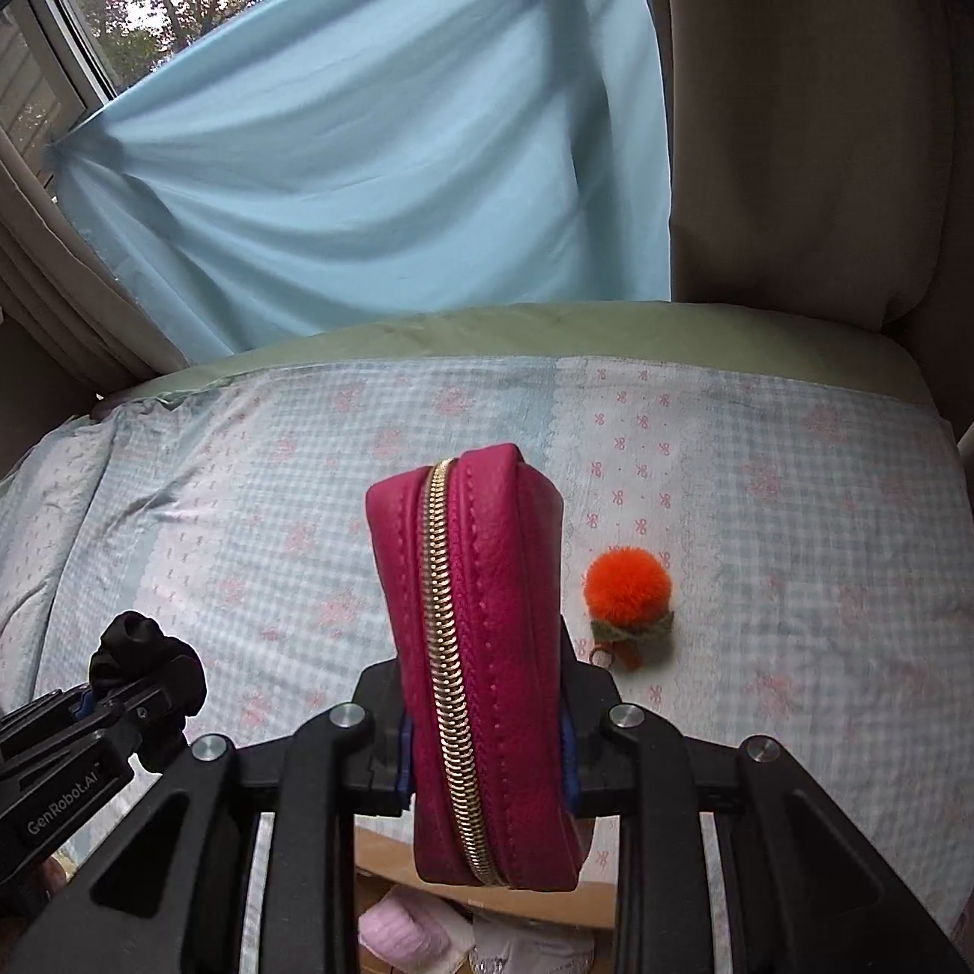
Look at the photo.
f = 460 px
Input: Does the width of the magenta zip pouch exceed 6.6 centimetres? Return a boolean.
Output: False
